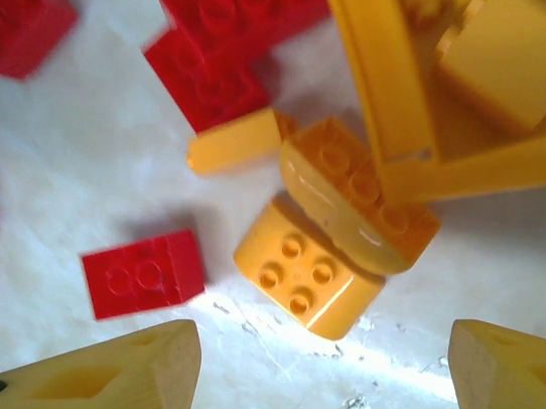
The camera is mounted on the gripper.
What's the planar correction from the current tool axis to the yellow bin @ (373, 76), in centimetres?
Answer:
Approximately 1.7 centimeters right and 4.8 centimeters up.
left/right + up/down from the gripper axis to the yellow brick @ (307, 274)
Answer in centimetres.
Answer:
To line the gripper up with the yellow brick @ (307, 274) in its own frame, it should move 0.6 centimeters left and 2.8 centimeters down.
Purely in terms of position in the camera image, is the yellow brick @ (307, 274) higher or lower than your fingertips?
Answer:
In the camera image, the yellow brick @ (307, 274) appears higher than the fingertips.
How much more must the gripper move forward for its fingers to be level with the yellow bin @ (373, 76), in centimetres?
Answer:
Roughly 7.3 centimeters ahead of the tips.
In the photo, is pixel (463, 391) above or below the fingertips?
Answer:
In the photo, pixel (463, 391) is below the fingertips.
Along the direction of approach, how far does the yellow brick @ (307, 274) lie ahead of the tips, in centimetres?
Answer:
About 6.1 centimeters, forward only.
